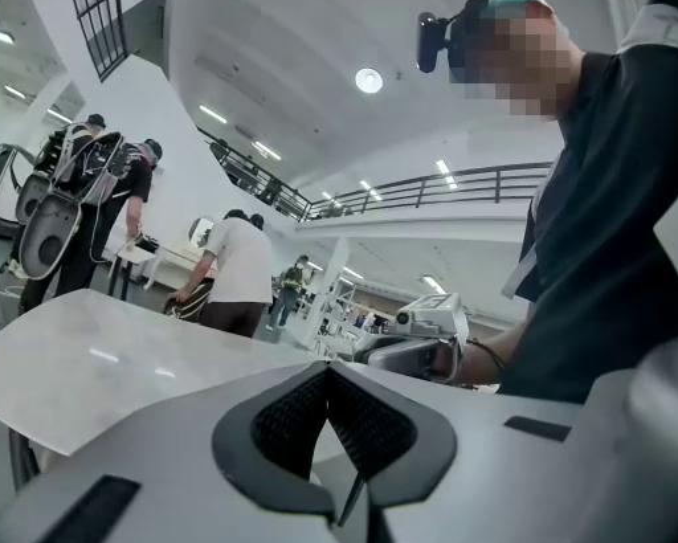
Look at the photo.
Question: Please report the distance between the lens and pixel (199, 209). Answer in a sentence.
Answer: Pixel (199, 209) sits about 3.09m away.

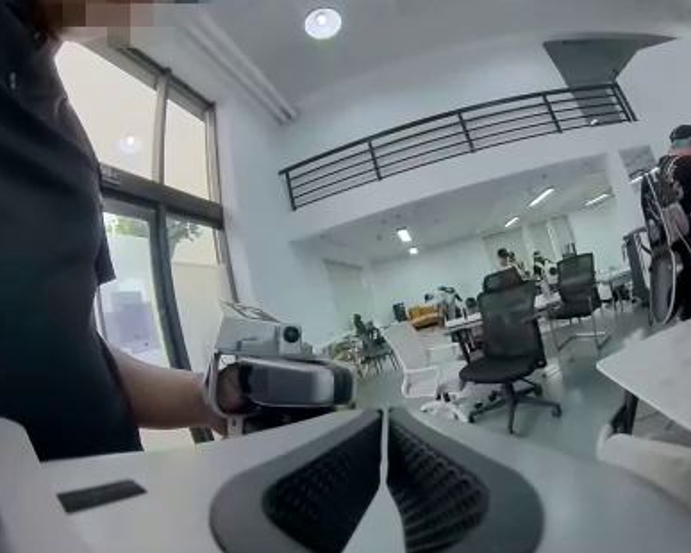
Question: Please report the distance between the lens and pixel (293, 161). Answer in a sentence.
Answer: Pixel (293, 161) sits about 4.69m away.

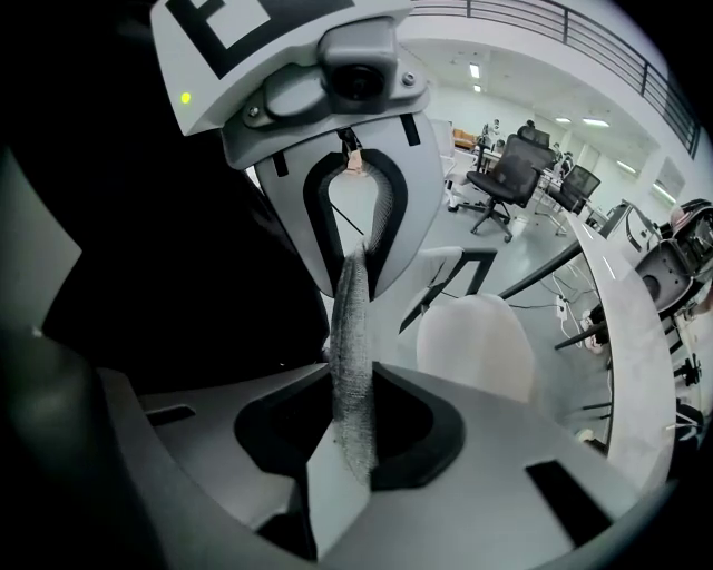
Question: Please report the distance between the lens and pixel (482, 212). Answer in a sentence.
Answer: Pixel (482, 212) sits about 1.46m away.

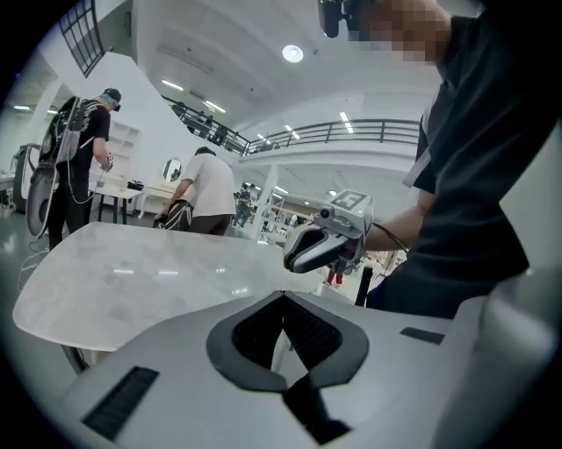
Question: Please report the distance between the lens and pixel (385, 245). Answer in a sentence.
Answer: Pixel (385, 245) sits about 0.29m away.

